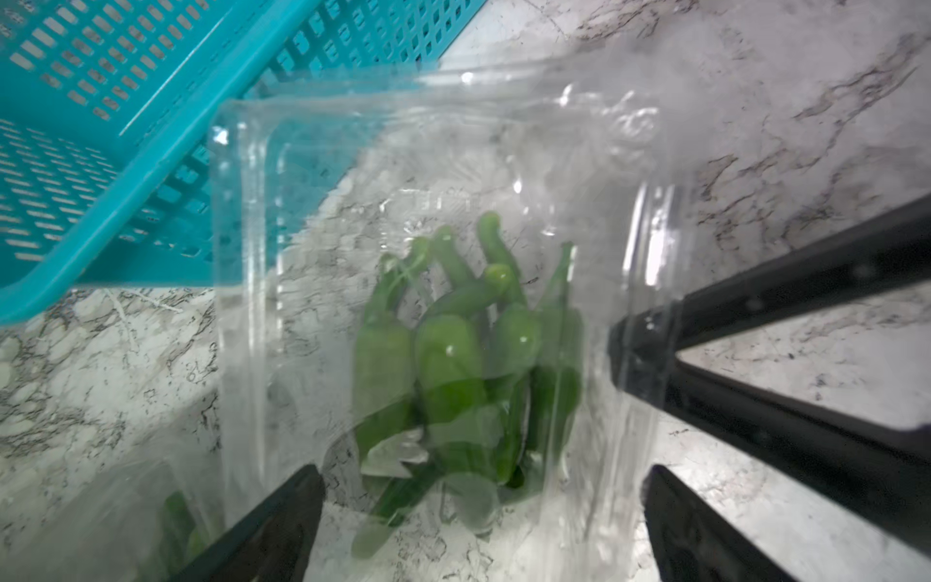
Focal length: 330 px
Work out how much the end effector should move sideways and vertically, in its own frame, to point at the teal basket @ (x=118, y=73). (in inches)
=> Left 10.9 inches; up 4.6 inches
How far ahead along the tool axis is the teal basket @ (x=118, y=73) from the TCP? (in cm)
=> 23.7 centimeters
